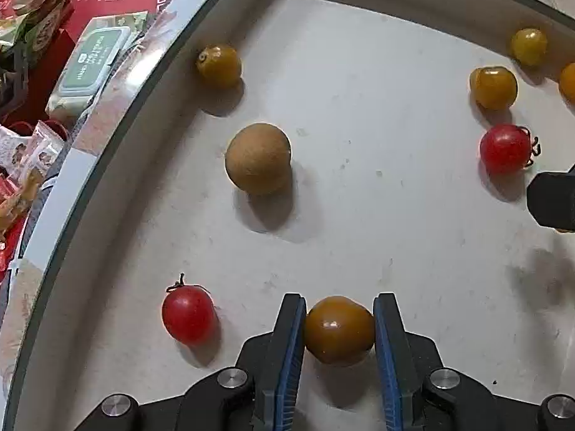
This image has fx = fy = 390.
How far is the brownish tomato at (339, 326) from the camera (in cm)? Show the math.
Real size ~ 2.2 cm
Endpoints: (339, 295), (339, 365)
Apparent size = 365 - 295 = 70 px
Depth = focal length * real size / apparent size = 390 * 2.2 / 70 = 12.3 cm
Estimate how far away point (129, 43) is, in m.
0.345
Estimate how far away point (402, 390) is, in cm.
7.7
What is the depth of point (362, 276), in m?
0.146
